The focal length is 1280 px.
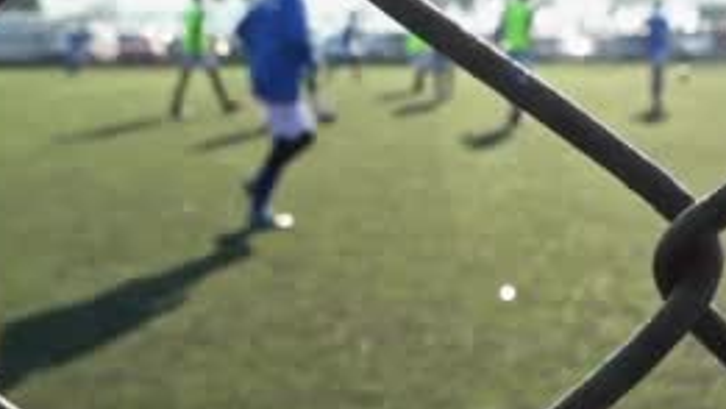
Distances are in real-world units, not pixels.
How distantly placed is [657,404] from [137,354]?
2672 millimetres

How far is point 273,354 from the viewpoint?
6577 millimetres

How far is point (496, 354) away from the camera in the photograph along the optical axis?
6460 mm

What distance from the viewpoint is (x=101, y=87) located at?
116ft

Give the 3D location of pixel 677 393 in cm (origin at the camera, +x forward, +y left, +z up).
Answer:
(575, -144, -86)

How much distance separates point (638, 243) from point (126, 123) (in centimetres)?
1342

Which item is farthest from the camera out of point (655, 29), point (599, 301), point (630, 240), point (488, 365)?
point (655, 29)

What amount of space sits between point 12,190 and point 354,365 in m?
7.78

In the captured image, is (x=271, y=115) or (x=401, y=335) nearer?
(x=401, y=335)

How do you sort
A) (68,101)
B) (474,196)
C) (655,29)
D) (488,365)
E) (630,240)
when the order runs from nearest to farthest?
(488,365)
(630,240)
(474,196)
(655,29)
(68,101)

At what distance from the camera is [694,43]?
59.7 metres

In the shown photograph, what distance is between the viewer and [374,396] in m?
5.77

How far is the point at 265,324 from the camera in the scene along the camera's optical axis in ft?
23.7

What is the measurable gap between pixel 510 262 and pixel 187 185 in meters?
5.25

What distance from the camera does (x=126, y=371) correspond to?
248 inches

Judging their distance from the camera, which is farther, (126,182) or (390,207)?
(126,182)

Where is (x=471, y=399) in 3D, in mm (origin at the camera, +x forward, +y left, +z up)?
(5717, -489, -878)

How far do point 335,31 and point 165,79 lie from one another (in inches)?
684

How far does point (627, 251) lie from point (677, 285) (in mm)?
8823

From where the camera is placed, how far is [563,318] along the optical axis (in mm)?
7255

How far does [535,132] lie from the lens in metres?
18.9

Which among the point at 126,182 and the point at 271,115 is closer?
the point at 271,115

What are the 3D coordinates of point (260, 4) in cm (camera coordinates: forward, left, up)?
(986, 77, 150)
